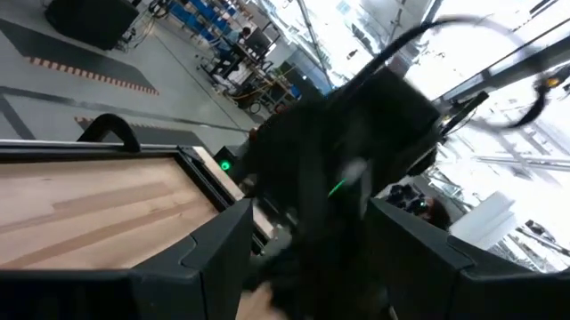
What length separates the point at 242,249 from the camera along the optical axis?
8.7 centimetres

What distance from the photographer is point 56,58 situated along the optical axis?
233.9cm

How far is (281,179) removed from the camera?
0.18m

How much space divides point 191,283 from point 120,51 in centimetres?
427.5

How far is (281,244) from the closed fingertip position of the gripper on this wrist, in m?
0.63

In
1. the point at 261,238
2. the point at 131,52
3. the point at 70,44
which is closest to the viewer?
the point at 261,238

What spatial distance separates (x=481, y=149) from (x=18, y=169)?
5.25 metres

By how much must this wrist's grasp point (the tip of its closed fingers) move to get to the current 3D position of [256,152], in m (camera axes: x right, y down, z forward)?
(-0.029, -0.025, 0.076)

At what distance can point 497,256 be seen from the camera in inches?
2.53

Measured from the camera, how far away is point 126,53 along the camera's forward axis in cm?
363.1

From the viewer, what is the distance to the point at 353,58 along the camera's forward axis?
491.9cm

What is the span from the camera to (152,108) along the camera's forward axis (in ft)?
9.84

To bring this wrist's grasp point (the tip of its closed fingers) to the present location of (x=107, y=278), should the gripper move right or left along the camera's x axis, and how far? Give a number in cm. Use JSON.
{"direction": "left", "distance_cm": 3.2}

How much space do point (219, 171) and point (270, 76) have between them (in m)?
4.74

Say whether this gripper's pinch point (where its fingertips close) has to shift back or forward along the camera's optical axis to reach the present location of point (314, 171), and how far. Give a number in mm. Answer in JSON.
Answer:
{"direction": "forward", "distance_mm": 61}

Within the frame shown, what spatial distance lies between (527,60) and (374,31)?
3.36m

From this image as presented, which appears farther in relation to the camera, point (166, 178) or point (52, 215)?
point (166, 178)

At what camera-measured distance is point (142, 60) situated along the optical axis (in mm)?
3856

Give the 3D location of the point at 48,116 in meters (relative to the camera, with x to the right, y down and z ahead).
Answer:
(-1.482, -0.284, 1.774)

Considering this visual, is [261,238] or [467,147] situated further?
[467,147]

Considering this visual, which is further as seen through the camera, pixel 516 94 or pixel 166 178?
pixel 516 94

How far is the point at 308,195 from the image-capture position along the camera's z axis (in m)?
0.17

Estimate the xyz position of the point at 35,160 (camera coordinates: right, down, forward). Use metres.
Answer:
(-0.344, -0.003, 0.390)

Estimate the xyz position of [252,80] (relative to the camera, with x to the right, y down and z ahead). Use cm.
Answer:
(-63.7, -152.4, 535.6)

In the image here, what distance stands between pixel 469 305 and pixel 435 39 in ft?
14.20

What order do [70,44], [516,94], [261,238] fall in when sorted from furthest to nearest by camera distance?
[516,94] → [70,44] → [261,238]

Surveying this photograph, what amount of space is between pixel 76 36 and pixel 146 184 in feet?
10.47
